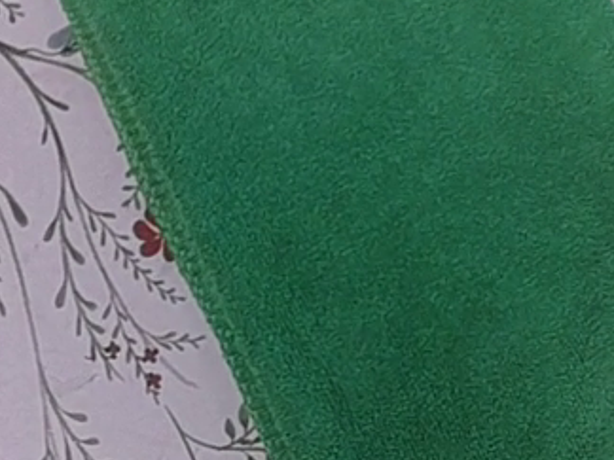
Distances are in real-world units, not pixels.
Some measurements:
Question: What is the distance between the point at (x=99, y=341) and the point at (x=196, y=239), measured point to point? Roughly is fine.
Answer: 4 cm

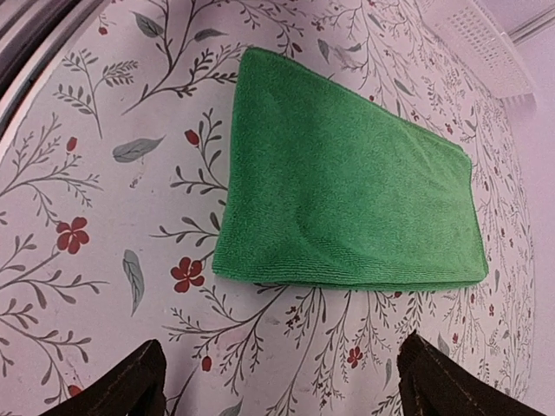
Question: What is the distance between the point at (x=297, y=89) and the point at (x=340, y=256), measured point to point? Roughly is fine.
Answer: 11 cm

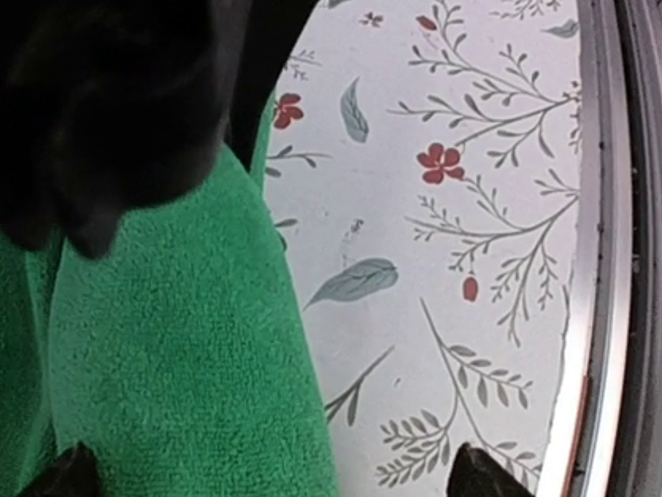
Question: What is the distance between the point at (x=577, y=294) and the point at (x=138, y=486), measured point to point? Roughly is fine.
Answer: 15 cm

